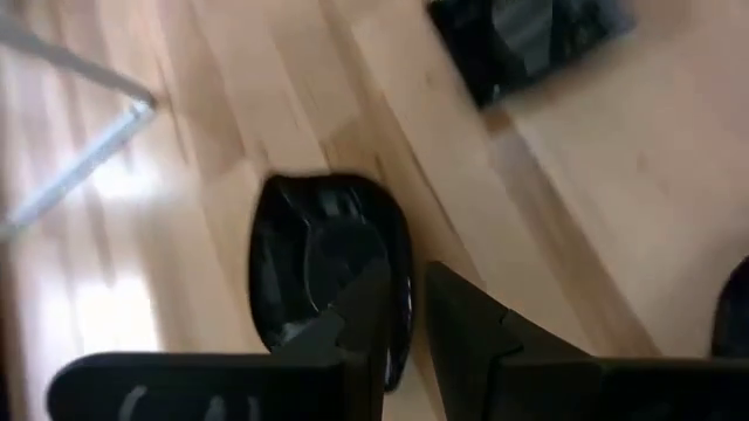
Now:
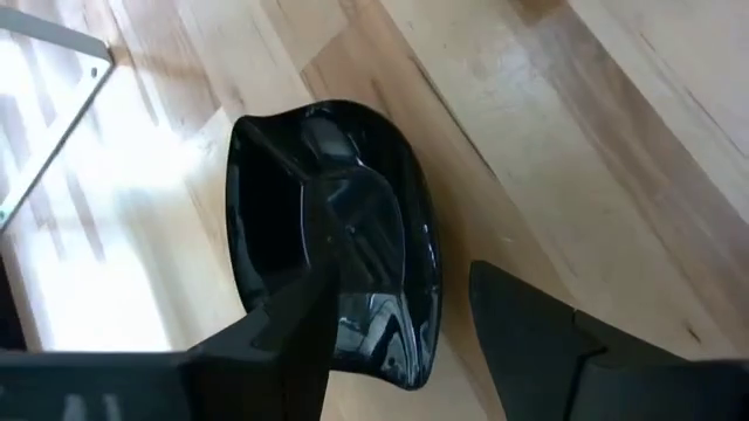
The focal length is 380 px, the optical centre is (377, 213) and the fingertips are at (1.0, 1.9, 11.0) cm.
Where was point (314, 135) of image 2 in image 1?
[329, 197]
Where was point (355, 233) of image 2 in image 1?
[350, 271]
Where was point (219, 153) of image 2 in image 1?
[241, 196]
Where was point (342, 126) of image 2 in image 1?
[352, 195]
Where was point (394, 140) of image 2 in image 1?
[390, 208]
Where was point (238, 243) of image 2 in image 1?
[262, 269]
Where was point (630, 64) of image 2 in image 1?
[554, 174]
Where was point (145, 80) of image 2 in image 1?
[182, 127]
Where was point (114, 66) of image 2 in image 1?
[154, 111]
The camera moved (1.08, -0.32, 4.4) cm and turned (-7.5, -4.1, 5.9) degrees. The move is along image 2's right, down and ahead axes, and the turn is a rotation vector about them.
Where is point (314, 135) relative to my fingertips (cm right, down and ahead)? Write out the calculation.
Same point in image 1: (329, 197)
Lens distortion: small
Without the rotation = (329, 197) rotated by (7.5, 4.1, -5.9) degrees = (352, 151)
Shift in x = 352 − 314 = 38 px
Pixels from centre = 352 − 377 = -25 px
Depth = (focal length × move right − pixels from centre × move ahead) ÷ shift = (380 × 1.08 − (-25) × 4.4) ÷ 38 = (410.4 − (-110)) ÷ 38 = 520.4 ÷ 38 = 13.7 cm
Right of the camera = (x − centre x) × depth ÷ focal length = (314 − 377) × 13.7 ÷ 380 = -2.3 cm
Down from the camera = (y − centre y) × depth ÷ focal length = (135 − 213) × 13.7 ÷ 380 = -2.8 cm
Offset = (right, down, depth) − fingertips = (-2.3, -2.8, 13.7) − (1.0, 1.9, 11.0) = (-3.3, -4.7, 2.7) cm
Between the fingers? no
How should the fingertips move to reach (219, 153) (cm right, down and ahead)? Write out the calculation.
Same point in image 1: (241, 196)
Lens distortion: small
Without the rotation = (241, 196) rotated by (7.5, 4.1, -5.9) degrees = (266, 159)
Shift in x = 266 − 219 = 47 px
Pixels from centre = 266 − 377 = -111 px
Depth = (focal length × move right − pixels from centre × move ahead) ÷ shift = (380 × 1.08 − (-111) × 4.4) ÷ 47 = (410.4 − (-488.4)) ÷ 47 = 898.8 ÷ 47 = 19.1 cm
Right of the camera = (x − centre x) × depth ÷ focal length = (219 − 377) × 19.1 ÷ 380 = -7.9 cm
Down from the camera = (y − centre y) × depth ÷ focal length = (153 − 213) × 19.1 ÷ 380 = -3.0 cm
Offset = (right, down, depth) − fingertips = (-7.9, -3.0, 19.1) − (1.0, 1.9, 11.0) = (-8.9, -4.9, 8.1) cm
Between the fingers? no
